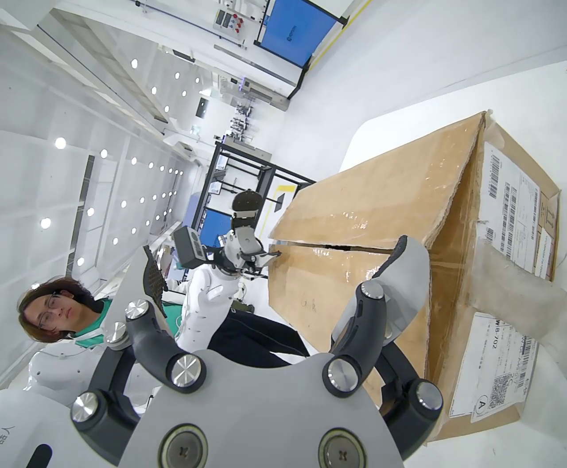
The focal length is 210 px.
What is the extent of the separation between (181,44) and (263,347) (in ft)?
16.77

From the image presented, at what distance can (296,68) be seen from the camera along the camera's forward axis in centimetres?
415.1

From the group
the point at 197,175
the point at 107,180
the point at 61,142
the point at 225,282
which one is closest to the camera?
the point at 225,282

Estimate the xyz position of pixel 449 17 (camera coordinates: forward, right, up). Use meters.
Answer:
(1.093, 1.087, 1.288)

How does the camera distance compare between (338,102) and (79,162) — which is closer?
(338,102)

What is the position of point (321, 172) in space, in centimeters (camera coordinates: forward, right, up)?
(225.6, 52.7, 59.8)

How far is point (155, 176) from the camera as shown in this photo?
6092 mm

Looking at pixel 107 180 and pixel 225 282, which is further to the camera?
pixel 107 180

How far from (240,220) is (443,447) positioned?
1.351 ft

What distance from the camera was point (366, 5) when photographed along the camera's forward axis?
221.1cm

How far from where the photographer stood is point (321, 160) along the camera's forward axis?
231.8cm

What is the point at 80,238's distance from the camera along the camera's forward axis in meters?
4.41

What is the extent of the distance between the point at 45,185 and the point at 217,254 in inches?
188.75

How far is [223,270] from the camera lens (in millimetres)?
423

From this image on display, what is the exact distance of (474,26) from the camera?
93.3cm

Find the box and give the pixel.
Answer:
[375, 208]

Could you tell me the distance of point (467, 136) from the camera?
134 mm

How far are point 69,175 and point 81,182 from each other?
0.29 m
